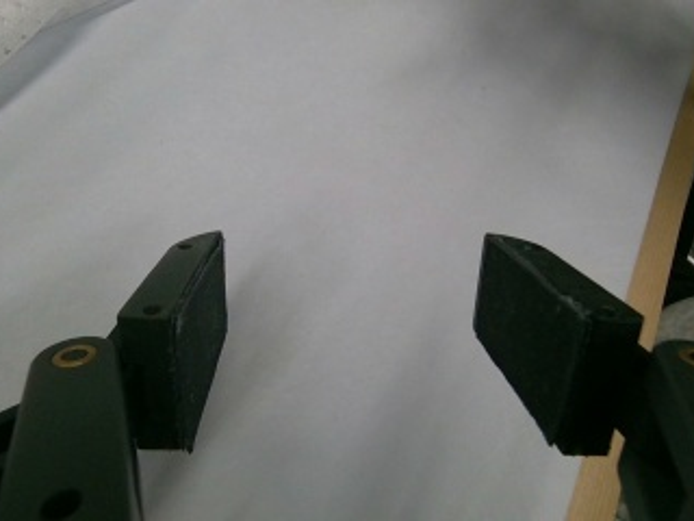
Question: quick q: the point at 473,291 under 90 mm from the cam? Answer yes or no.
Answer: no

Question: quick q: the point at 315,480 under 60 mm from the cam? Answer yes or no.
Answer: no

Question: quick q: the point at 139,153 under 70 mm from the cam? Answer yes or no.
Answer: no

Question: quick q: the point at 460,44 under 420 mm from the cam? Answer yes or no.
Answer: yes

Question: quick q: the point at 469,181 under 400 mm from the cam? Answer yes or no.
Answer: yes

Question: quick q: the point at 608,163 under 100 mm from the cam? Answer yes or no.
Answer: no

